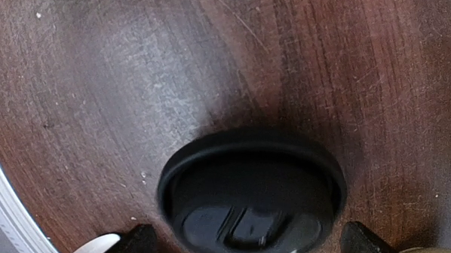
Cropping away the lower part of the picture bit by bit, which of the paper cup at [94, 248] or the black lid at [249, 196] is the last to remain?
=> the black lid
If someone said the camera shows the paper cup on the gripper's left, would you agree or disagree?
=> agree
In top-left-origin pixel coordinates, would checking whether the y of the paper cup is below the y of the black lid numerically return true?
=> no
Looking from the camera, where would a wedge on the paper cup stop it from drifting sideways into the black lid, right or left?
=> right
